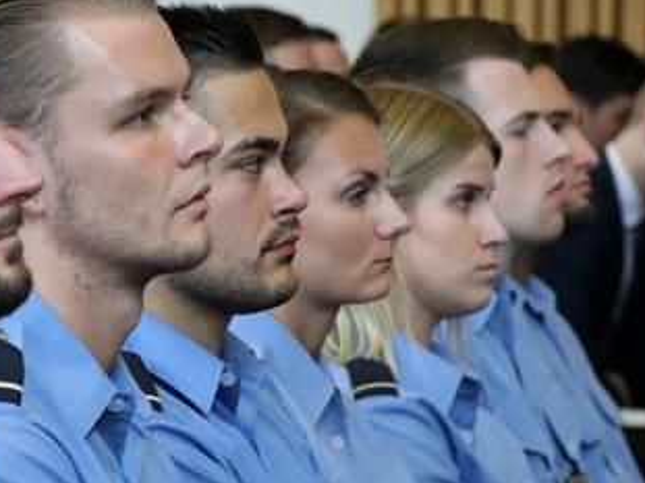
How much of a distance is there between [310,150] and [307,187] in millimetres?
59

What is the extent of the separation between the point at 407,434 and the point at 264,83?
0.73 meters

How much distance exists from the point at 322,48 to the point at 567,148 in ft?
4.44

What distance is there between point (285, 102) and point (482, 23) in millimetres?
1358

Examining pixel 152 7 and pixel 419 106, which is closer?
pixel 152 7

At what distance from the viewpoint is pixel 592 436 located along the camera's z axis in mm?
4660

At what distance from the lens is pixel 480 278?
4.03 meters

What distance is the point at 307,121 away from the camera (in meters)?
3.66

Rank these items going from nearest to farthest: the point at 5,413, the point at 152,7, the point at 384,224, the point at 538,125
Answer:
the point at 5,413
the point at 152,7
the point at 384,224
the point at 538,125

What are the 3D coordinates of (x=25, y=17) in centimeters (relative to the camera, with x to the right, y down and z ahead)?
(-36, -28, 298)

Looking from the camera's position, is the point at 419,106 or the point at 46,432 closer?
the point at 46,432

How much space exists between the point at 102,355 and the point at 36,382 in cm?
20

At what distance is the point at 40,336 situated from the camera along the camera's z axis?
8.88 feet

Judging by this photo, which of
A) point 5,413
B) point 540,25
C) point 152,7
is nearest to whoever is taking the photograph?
point 5,413

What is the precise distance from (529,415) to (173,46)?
1571mm

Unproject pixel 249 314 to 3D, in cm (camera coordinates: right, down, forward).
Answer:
(-10, 10, 338)

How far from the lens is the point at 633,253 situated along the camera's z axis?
23.1 feet

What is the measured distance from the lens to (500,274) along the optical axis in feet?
15.0

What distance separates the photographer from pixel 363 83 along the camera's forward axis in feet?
14.9

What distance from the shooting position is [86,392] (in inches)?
104

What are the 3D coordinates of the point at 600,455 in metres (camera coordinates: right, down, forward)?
(0.53, 0.41, 4.67)

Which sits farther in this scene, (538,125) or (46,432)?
(538,125)

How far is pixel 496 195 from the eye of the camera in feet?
15.6
